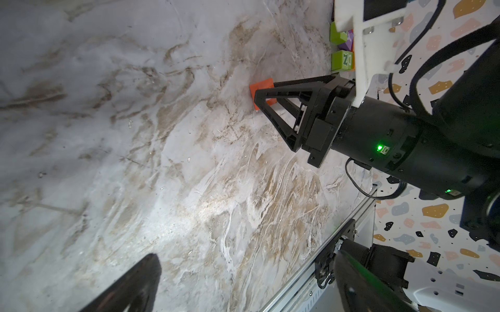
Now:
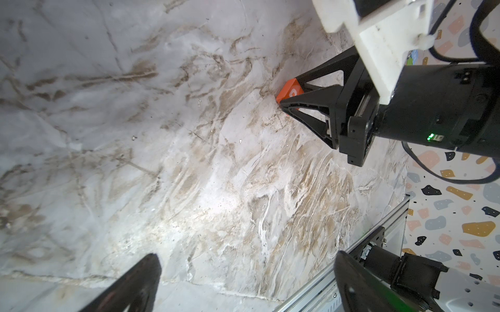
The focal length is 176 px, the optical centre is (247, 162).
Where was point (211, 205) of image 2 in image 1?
[160, 233]
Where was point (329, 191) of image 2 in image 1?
[296, 195]
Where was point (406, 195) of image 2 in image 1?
[374, 185]
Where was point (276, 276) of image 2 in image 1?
[247, 289]
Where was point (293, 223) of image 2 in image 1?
[260, 233]
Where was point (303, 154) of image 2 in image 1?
[265, 163]
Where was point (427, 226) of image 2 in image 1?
[393, 212]
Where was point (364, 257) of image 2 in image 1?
[336, 251]
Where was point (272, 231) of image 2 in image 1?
[237, 246]
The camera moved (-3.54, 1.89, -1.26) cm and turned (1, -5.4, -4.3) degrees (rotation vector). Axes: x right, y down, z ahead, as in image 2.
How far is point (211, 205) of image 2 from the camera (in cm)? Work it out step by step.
Match in image 1: (160, 233)
Lens distortion: small
With the camera's turn undone = (160, 233) rotated by (-1, 5.4, 4.3) degrees = (174, 228)
Parallax in x = 174 - 211 = -37 px
Pixels from centre = 174 - 247 = -73 px
Depth = (focal length * move right - pixels from centre * move ahead) / parallax = (176 * (-3.54) - (-73) * (-1.26)) / (-37) = (-623.04 - 91.98) / (-37) = -715.02 / (-37) = 19.3 cm
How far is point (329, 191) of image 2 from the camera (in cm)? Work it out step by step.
Match in image 1: (296, 195)
Lens distortion: small
With the camera's turn undone = (296, 195) rotated by (-1, 5.4, 4.3) degrees = (312, 204)
Parallax in x = 312 - 329 = -17 px
Pixels from centre = 312 - 247 = 65 px
Depth = (focal length * move right - pixels from centre * move ahead) / parallax = (176 * (-3.54) - 65 * (-1.26)) / (-17) = (-623.04 - (-81.9)) / (-17) = -541.14 / (-17) = 31.8 cm
